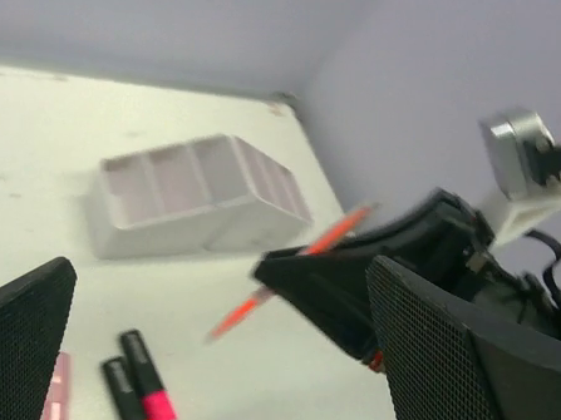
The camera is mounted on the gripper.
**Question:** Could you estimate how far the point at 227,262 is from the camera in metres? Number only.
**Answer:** 0.665

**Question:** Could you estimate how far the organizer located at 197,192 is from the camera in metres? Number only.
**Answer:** 0.557

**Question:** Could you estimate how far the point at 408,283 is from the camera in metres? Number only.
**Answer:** 0.124

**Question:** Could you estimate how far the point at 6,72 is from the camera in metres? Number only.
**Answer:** 0.628

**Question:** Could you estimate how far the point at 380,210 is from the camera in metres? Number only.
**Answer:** 0.878

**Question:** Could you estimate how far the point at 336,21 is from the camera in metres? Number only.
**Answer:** 0.880

